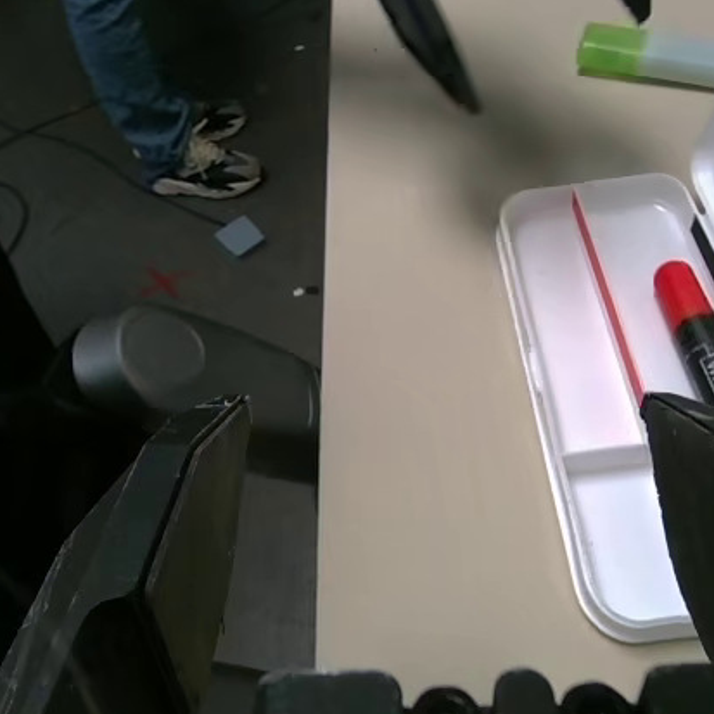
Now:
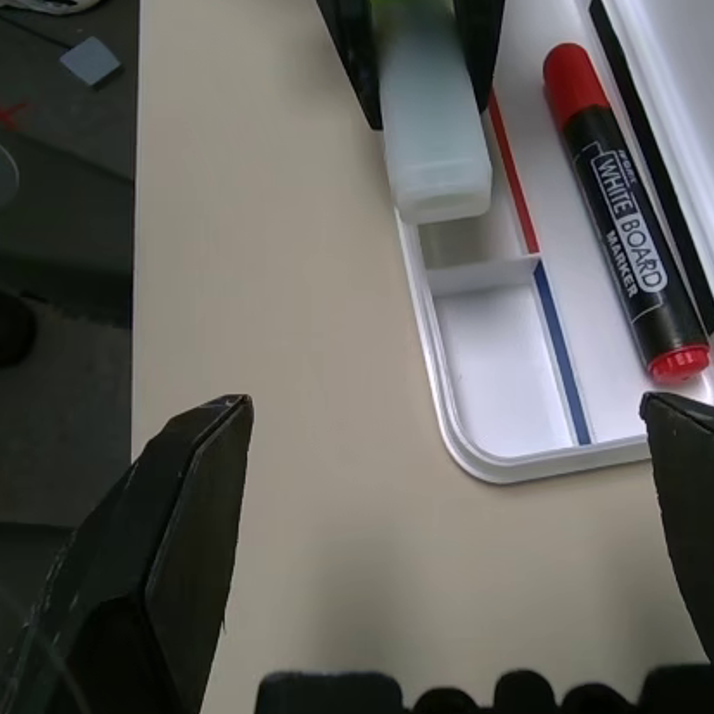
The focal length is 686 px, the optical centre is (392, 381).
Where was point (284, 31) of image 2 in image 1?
[438, 254]
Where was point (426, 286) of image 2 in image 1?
[560, 462]
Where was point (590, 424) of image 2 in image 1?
hidden
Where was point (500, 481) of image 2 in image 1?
[631, 640]
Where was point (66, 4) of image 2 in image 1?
[226, 190]
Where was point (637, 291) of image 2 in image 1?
out of view
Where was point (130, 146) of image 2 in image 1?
[269, 307]
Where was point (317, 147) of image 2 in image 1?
[466, 347]
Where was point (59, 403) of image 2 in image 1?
hidden
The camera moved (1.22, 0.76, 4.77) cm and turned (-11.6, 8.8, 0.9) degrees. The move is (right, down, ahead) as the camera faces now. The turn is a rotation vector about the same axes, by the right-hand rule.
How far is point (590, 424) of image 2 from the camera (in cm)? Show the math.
Same point in image 1: hidden, so can't triangulate
Estimated depth ≈ 19.2 cm
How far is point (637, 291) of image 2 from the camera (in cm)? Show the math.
Same point in image 1: out of view, so can't triangulate
Estimated depth ≈ 20.0 cm
